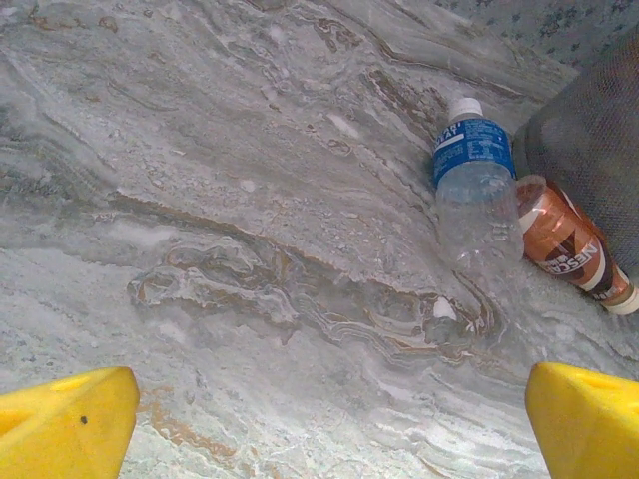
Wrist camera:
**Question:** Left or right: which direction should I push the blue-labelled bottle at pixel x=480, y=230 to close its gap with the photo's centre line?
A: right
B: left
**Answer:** B

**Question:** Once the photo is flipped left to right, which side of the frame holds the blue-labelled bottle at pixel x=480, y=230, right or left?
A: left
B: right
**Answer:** A

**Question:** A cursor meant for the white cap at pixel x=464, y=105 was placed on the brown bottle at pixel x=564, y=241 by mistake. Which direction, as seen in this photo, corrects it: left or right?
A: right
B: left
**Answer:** B

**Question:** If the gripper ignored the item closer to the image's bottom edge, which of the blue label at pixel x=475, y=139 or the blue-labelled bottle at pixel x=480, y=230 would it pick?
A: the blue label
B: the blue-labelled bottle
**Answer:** A

